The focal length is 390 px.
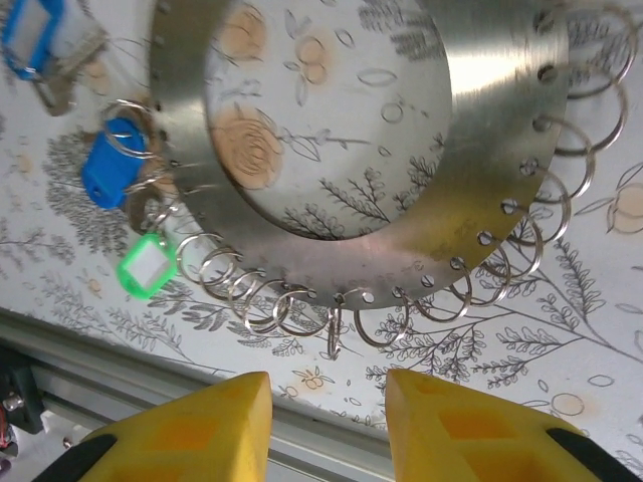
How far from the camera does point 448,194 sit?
0.117m

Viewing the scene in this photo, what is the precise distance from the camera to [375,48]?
0.114m

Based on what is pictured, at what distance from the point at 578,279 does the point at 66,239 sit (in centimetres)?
23.2

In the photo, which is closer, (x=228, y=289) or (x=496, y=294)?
(x=496, y=294)

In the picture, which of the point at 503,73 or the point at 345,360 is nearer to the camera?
the point at 503,73

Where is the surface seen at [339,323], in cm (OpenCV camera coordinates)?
(0.6, 3.2, 15.2)

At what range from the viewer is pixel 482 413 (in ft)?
0.230

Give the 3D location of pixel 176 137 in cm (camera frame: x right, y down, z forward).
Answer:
(-5.8, -4.0, 15.2)

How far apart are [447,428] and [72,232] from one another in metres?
0.208

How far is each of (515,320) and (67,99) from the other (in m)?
0.200

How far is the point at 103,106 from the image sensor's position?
164 mm

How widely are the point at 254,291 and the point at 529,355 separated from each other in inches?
4.12

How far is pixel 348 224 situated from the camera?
13.7 centimetres

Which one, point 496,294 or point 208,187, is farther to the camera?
point 208,187

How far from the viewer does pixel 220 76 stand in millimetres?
137

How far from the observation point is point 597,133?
99 millimetres

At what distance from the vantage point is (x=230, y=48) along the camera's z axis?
132 millimetres

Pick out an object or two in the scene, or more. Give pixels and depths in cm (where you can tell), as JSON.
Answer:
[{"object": "green tag", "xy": [143, 269], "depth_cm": 18.7}, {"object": "metal rail", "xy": [121, 387], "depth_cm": 24.0}, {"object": "keyring", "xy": [402, 237]}]
